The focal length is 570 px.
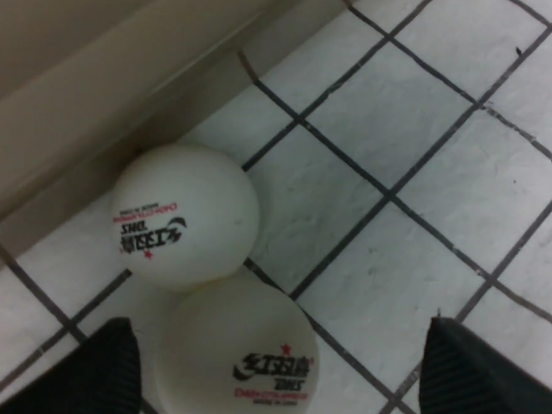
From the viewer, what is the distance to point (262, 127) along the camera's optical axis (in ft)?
0.619

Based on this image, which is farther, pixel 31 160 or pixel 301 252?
pixel 301 252

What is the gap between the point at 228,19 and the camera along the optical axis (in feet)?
0.309

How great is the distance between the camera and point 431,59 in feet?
0.674

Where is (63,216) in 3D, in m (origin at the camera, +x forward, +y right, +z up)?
(0.164, -0.061, -0.003)

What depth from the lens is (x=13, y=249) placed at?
6.33 inches

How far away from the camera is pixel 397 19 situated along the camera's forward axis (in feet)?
0.693

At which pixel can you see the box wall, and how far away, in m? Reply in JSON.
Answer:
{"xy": [115, 91], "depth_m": 0.087}

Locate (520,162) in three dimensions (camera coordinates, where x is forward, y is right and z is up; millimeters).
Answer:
(191, 81, 15)

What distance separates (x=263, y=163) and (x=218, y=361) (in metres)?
0.079

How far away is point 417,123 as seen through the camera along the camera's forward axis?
194mm

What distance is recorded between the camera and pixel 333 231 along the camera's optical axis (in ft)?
0.576

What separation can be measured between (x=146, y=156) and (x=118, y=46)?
2.31 inches

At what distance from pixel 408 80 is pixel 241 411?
13.0cm

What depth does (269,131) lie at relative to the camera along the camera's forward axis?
0.188m

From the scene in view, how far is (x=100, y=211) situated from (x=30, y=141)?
0.305 feet

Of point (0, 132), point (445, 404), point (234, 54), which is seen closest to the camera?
point (0, 132)

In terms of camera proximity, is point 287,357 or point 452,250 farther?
point 452,250
